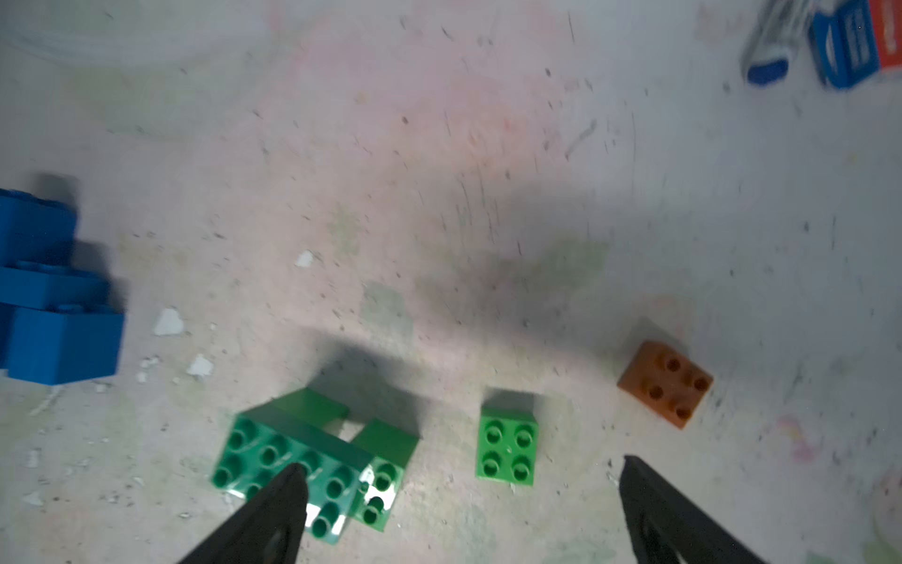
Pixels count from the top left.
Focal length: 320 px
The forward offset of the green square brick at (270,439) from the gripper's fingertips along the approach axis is 3.6 cm.
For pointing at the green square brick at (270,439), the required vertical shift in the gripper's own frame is down.
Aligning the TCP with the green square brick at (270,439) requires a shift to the left.
